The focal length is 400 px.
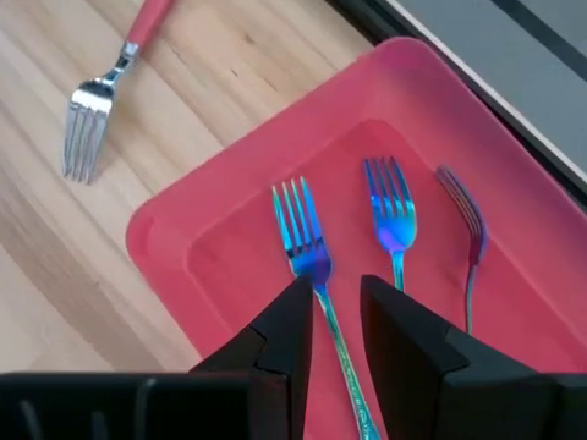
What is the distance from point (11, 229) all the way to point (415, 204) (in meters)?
0.256

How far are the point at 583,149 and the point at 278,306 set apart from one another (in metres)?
1.432

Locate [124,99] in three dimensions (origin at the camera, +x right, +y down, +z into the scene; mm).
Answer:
(-115, -82, 272)

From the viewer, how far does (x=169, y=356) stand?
0.763 ft

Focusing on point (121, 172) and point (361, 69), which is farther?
point (121, 172)

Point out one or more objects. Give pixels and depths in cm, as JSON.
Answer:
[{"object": "blue fork", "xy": [308, 249], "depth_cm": 24.5}]

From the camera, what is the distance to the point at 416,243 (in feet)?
0.824

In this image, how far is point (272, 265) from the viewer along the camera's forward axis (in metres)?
0.247

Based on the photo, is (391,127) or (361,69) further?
(391,127)

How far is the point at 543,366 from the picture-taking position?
0.233 m

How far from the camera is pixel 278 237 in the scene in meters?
0.251

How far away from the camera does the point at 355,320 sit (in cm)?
23.9

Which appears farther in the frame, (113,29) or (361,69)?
(113,29)

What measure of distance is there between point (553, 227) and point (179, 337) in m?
0.220

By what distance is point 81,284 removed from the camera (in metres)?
0.242

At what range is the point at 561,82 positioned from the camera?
1.229 meters

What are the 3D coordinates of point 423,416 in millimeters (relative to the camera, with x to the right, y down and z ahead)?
(22, 34, 67)

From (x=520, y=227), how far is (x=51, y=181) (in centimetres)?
29.4
